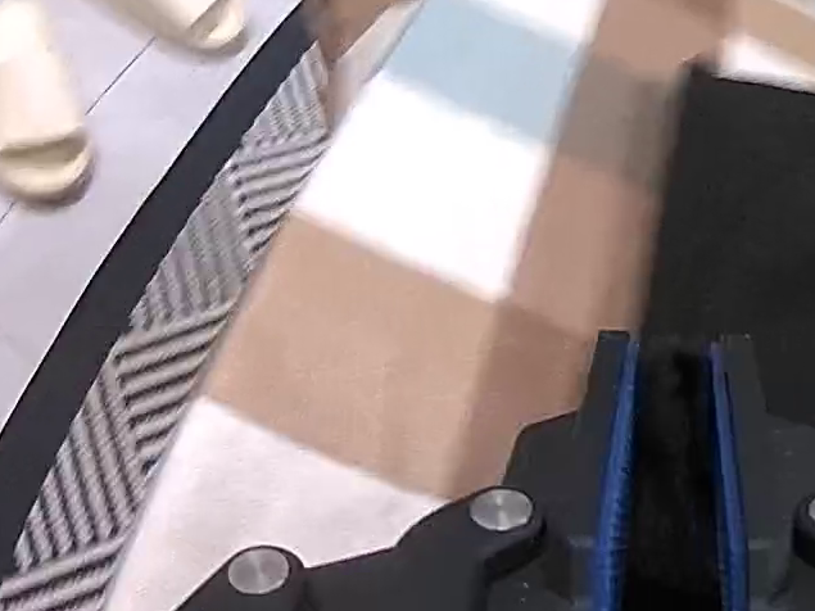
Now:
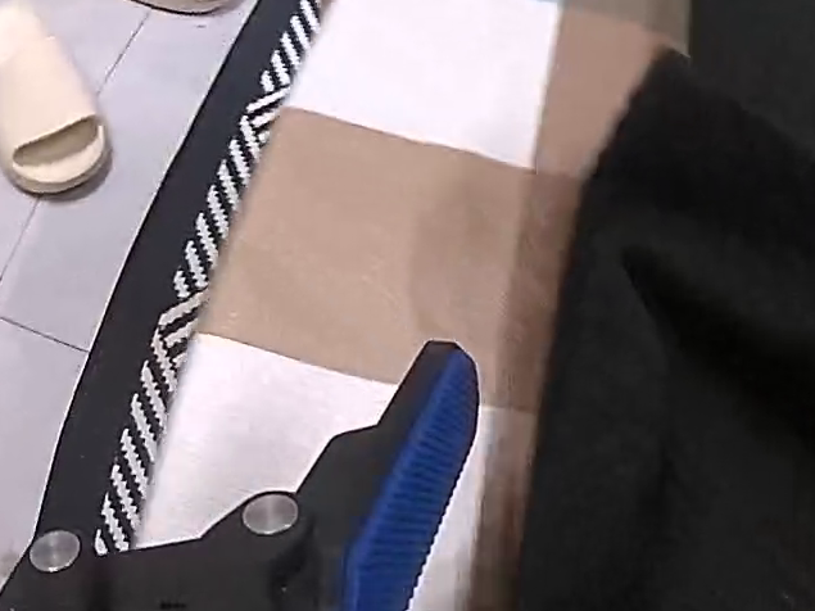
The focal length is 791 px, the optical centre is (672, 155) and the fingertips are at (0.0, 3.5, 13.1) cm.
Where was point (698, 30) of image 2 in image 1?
[667, 190]
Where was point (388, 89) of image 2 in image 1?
[385, 205]
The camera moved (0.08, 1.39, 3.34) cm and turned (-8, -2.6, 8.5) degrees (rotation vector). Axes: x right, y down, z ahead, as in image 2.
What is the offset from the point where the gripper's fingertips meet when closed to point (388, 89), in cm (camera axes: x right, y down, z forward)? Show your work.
Match in image 1: (385, 205)
Lens distortion: too large to triangulate
Depth ≈ 22.3 cm
Right of the camera ≈ -8.4 cm
Down from the camera ≈ -2.0 cm
From the fingertips = (right, down, depth) - fingertips = (-8.4, -2.0, 22.3) - (0.0, 3.5, 13.1) = (-8.4, -5.5, 9.2) cm
Would the fingertips close on that exact spot? no
